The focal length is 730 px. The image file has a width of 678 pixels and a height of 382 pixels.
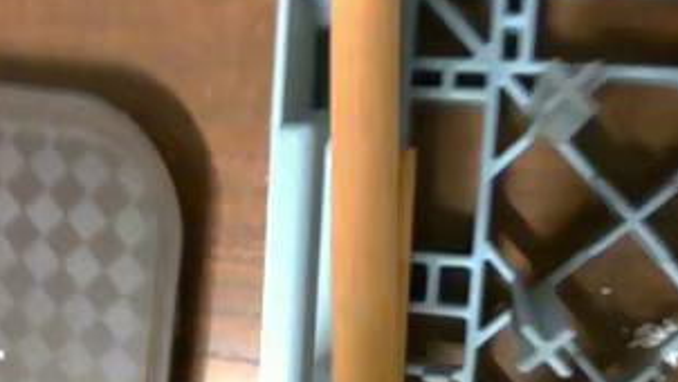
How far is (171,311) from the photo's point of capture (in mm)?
257

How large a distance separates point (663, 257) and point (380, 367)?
15.6 centimetres

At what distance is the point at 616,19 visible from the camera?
229mm

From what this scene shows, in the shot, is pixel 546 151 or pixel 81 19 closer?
pixel 546 151

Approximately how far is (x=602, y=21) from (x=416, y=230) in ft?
0.283

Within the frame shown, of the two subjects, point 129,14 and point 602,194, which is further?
point 129,14

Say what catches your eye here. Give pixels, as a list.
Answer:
- thin wooden chopstick (364, 201)

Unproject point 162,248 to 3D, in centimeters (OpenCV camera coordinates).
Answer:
(-6.3, 2.1, 25.9)

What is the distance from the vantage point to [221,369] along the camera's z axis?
0.259 m

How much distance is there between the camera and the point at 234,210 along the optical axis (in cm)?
25.8

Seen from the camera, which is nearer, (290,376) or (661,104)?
(290,376)

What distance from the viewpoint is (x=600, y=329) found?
23.1 cm

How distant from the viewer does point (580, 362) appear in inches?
8.37

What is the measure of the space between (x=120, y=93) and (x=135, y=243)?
2.13 inches

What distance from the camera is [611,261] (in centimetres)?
23.0

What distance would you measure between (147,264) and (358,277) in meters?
0.192

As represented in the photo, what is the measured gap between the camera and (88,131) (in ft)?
0.873

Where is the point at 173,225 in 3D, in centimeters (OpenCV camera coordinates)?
(-5.8, 1.3, 25.7)
